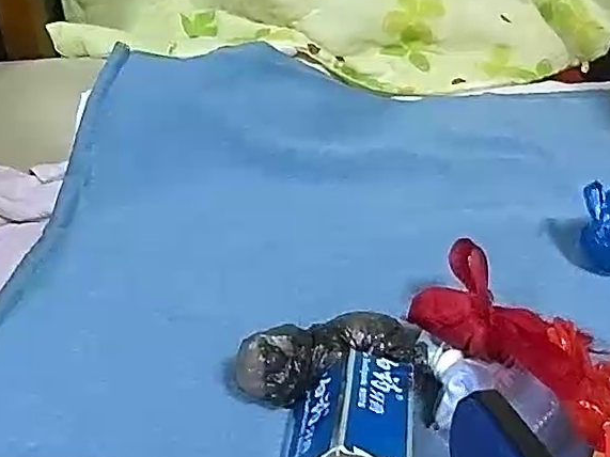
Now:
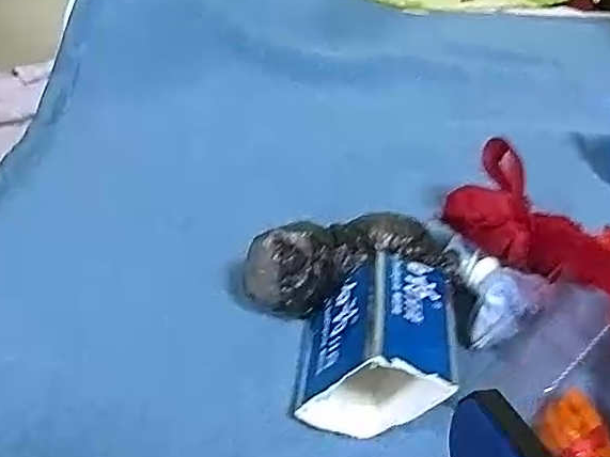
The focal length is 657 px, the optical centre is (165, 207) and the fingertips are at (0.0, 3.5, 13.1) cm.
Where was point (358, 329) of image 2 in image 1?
[328, 421]
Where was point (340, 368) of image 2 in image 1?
[312, 454]
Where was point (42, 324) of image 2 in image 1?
[60, 413]
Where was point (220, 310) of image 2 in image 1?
[214, 400]
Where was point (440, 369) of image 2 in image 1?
[395, 456]
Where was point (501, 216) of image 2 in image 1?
[462, 314]
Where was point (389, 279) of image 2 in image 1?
[358, 375]
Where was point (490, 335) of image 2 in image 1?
[452, 419]
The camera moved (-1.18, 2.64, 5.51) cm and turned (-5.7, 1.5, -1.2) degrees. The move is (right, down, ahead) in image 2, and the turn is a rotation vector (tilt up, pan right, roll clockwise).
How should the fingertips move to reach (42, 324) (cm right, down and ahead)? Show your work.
Same point in image 1: (60, 413)
Lens distortion: too large to triangulate
Estimated depth ≈ 38.5 cm
Right of the camera ≈ -7.4 cm
Down from the camera ≈ 7.0 cm
From the fingertips = (right, down, depth) − fingertips = (-7.4, 7.0, 38.5) − (0.0, 3.5, 13.1) = (-7.4, 3.5, 25.4) cm
Between the fingers? no
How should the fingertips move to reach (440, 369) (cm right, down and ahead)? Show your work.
Same point in image 1: (395, 456)
Lens distortion: large, but it mostly cancels out here
Corrected for the turn = (395, 456) rotated by (5.7, -1.5, 1.2) degrees = (365, 386)
Parallax in x = 365 − 440 = -75 px
Pixels from centre = 365 − 165 = 200 px
Depth = (focal length × move right − pixels from centre × move ahead) ÷ parallax = (657 × (-1.18) − 200 × 5.51) ÷ (-75) = (-775.26 − 1102) ÷ (-75) = -1877.26 ÷ (-75) = 25.0 cm
Right of the camera ≈ 11.4 cm
Down from the camera ≈ 6.8 cm
From the fingertips = (right, down, depth) − fingertips = (11.4, 6.8, 25.0) − (0.0, 3.5, 13.1) = (11.4, 3.3, 11.9) cm
Between the fingers? no
